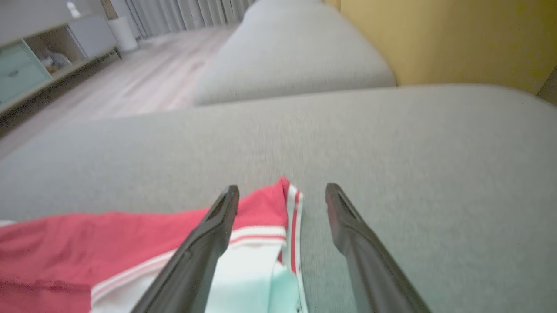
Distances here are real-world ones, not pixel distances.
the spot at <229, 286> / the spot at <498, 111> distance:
0.414 meters
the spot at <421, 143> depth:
0.258 meters
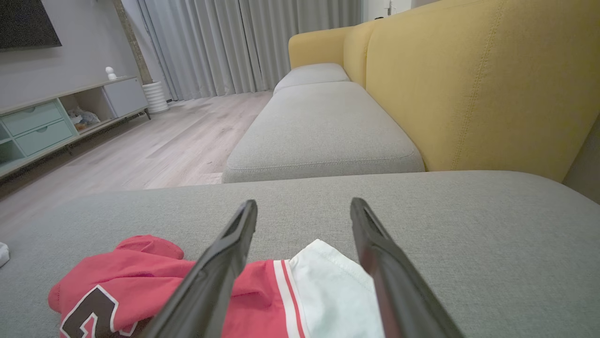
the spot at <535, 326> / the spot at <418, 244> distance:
0.122 meters
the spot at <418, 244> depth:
0.281 meters
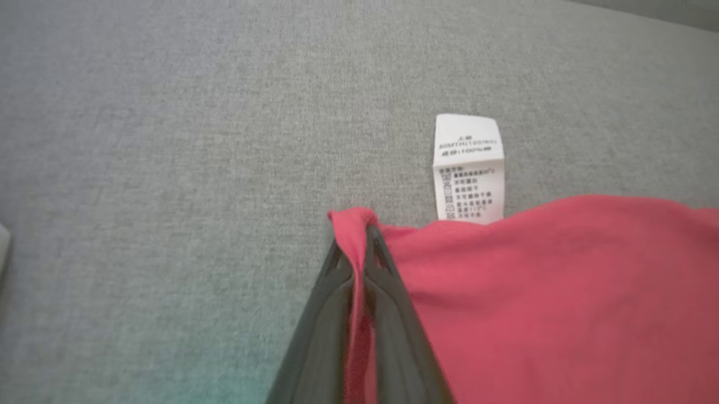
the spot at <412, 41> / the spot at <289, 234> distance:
0.128 meters
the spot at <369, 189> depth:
0.108 meters
